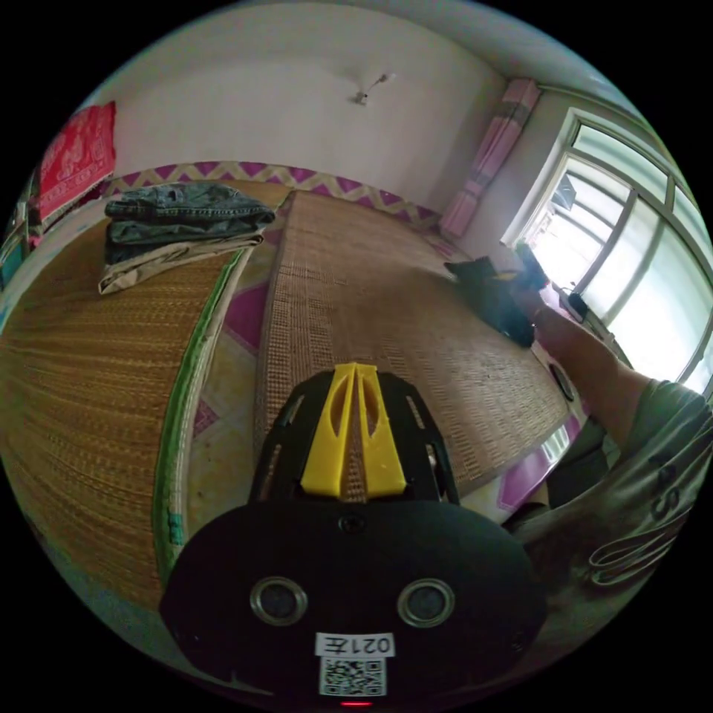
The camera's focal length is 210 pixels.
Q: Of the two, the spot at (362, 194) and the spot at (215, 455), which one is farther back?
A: The spot at (362, 194).
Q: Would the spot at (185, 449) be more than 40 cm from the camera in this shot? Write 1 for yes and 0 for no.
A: 0
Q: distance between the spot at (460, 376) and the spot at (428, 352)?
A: Roughly 9.8 cm.
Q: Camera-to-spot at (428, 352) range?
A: Roughly 49.8 cm.
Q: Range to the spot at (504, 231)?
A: Roughly 143.1 cm.
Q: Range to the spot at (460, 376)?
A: Roughly 48.2 cm.
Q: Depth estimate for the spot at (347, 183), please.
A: Roughly 160.1 cm.
